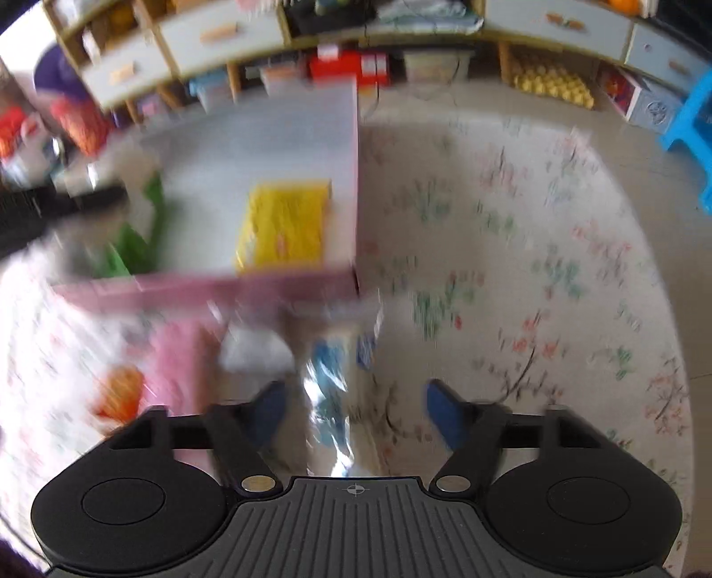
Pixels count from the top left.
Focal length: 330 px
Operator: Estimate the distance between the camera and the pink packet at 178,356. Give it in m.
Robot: 0.170
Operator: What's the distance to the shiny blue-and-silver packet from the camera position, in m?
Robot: 0.132
